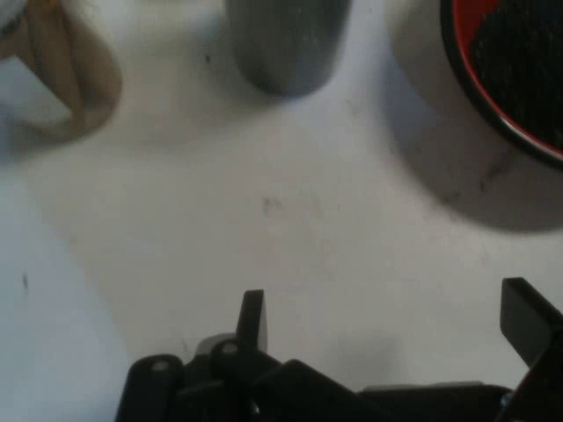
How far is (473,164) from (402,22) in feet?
0.301

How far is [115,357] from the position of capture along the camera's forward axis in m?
0.261

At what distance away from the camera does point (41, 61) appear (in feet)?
0.705

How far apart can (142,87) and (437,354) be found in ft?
0.679

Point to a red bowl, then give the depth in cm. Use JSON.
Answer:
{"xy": [515, 70], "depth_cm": 28.3}

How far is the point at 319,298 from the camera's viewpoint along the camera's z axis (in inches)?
10.56

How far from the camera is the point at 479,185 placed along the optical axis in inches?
11.07

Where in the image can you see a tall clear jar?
(287, 44)

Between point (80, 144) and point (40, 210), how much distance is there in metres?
0.040

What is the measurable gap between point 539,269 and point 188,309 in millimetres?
178

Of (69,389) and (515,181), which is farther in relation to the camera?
(515,181)

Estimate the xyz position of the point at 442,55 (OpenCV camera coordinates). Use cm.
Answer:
(8.8, -8.6, 29.8)

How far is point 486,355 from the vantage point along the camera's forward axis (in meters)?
0.264

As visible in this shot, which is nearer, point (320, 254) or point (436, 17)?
point (320, 254)

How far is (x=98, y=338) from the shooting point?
263 millimetres

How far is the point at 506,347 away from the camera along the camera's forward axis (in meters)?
0.265

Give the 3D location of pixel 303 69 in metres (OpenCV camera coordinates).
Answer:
(0.010, -0.070, 0.265)

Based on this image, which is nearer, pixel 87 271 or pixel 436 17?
pixel 87 271

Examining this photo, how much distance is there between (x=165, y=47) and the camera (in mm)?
295
